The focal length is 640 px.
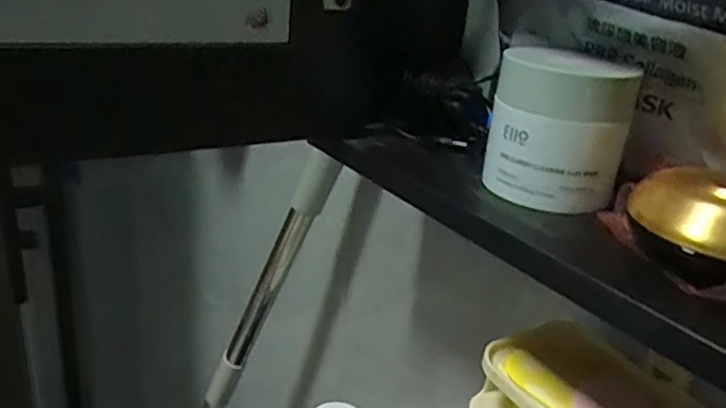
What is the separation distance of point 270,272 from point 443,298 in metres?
0.195

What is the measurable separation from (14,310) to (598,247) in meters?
0.671

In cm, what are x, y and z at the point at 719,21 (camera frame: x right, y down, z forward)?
(16.3, -8.4, 29.1)

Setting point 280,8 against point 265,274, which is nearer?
point 280,8

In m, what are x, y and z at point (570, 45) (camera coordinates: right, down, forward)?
(0.123, -0.093, 0.375)

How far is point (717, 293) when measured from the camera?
25.3cm

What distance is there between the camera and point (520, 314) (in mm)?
463

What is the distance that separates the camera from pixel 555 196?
329 mm

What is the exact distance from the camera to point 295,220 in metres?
0.605

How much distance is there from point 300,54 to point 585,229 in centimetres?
20.3

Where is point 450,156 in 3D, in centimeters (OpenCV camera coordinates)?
(5.5, -3.0, 39.8)

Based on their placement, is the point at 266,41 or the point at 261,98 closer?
the point at 266,41

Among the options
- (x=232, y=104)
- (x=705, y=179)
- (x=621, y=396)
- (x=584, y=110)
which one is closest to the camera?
(x=705, y=179)

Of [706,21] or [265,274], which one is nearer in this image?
[706,21]

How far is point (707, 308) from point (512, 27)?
0.734 feet

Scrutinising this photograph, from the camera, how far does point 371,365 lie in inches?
25.18

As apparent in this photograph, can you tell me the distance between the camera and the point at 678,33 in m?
0.315

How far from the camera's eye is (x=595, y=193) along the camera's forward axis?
33.1 centimetres

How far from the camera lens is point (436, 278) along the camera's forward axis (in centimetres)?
53.9

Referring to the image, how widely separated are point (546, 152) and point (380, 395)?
38.8 cm

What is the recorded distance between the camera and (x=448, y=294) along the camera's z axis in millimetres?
532

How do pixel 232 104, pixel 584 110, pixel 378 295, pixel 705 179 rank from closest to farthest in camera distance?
pixel 705 179, pixel 584 110, pixel 232 104, pixel 378 295

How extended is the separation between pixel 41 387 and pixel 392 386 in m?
0.949
